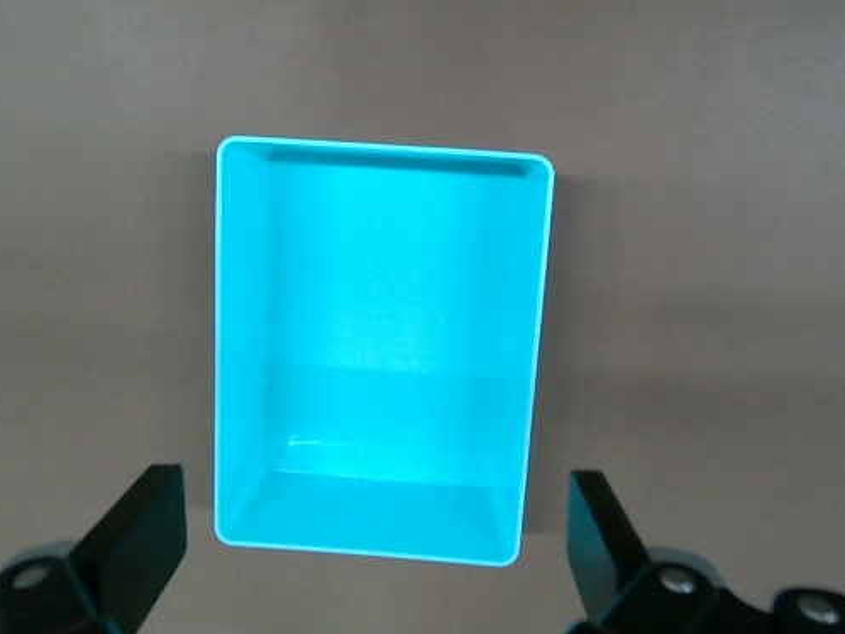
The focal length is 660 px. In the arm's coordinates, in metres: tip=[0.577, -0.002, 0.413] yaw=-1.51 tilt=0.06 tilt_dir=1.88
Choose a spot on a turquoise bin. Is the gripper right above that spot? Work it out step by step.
Turquoise bin: at (381, 268)
Spot straight below the gripper: (434, 252)
Offset right in the image: about -0.046 m
Offset up in the image: about -0.014 m
Image right, in the arm's axes = (cos(yaw), sin(yaw)) = (cos(-1.51), sin(-1.51)) = (0.061, -0.998)
Image up, in the arm's axes = (-sin(yaw), cos(yaw)) = (0.998, 0.061)
Move = offset right * image right + offset up * image up = -0.046 * (0.061, -0.998) + (-0.014) * (0.998, 0.061) = (-0.017, 0.045) m
New position = tip + move = (0.577, -0.002) + (-0.017, 0.045) = (0.560, 0.043) m
Length of the move = sqrt((-0.017)^2 + 0.045^2) = 0.048 m
Lined up (within 0.02 m)? 0.048 >= 0.02, so no
